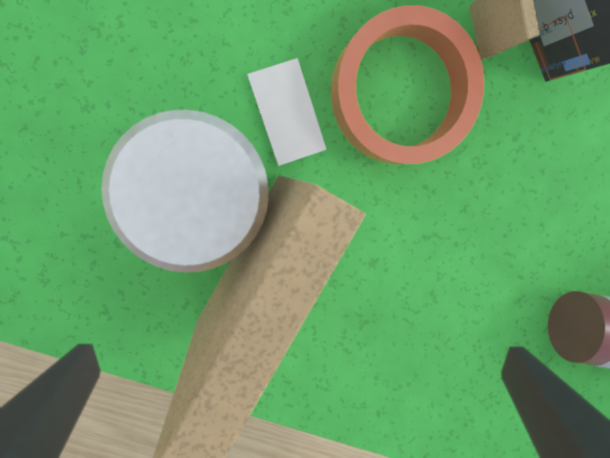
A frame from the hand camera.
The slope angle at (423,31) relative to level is 90°.
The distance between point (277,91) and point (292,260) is 17.7 cm.
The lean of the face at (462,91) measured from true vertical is 1°.
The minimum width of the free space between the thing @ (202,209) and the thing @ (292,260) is 0.4 cm.
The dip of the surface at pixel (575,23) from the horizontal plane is 90°.
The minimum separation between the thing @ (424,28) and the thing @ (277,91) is 1.3 cm.
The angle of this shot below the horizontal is 79°.
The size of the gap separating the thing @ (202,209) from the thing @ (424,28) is 6.3 cm.
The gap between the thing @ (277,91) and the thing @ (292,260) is 0.6 cm.
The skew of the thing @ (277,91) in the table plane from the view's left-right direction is 71°.
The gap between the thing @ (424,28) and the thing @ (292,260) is 4.6 cm.
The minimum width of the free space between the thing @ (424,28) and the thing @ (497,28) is 1.4 cm.
